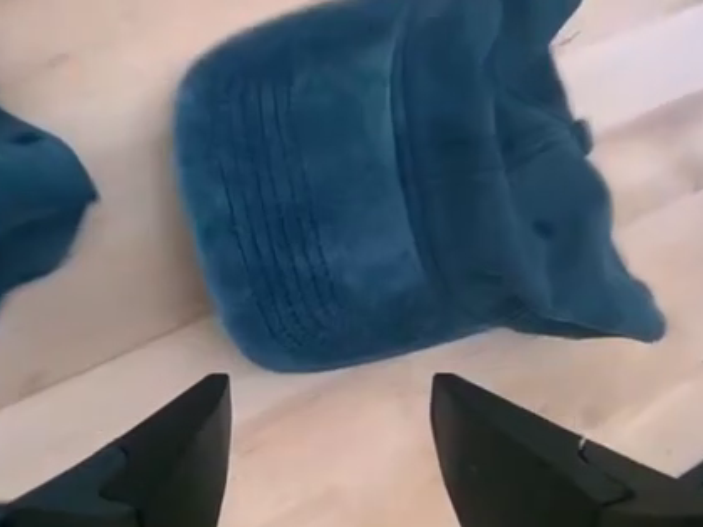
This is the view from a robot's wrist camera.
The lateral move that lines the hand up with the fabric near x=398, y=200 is 3 centimetres right.
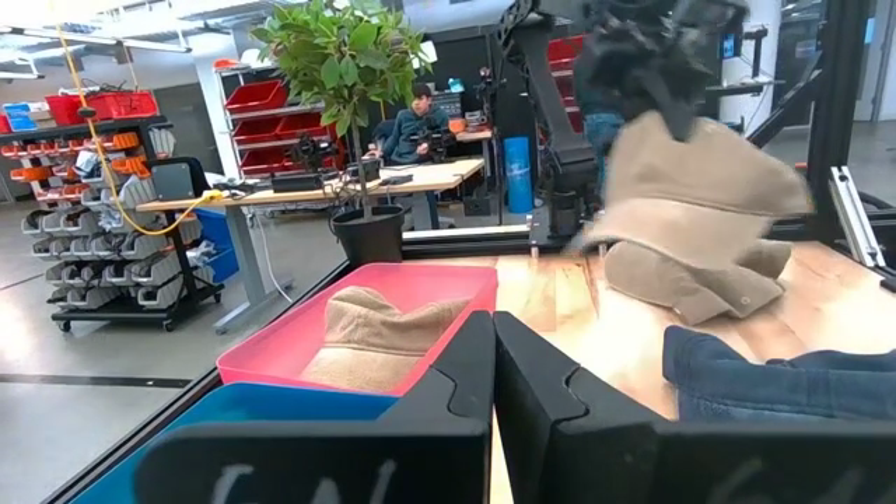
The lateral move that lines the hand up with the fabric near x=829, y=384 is 22 centimetres right.
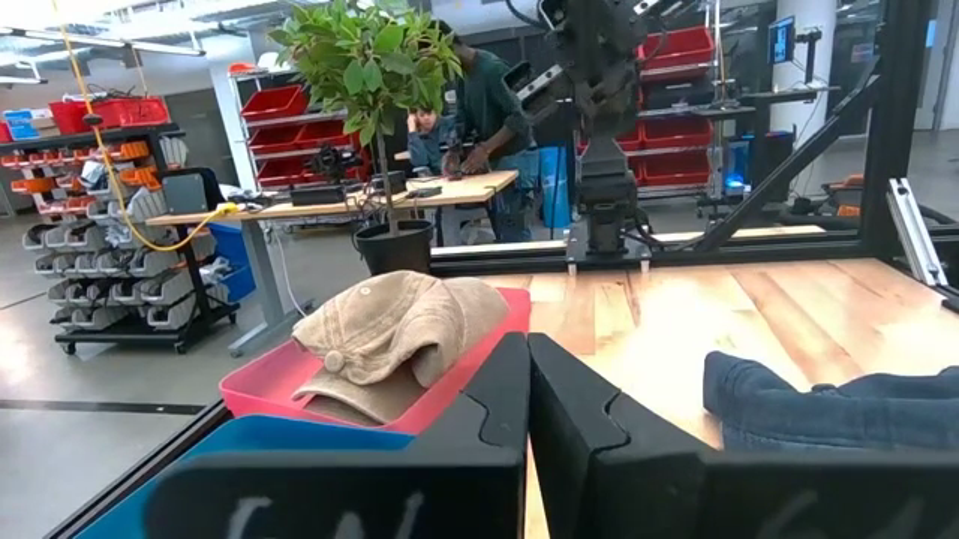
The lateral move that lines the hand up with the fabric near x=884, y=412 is 22 centimetres right.
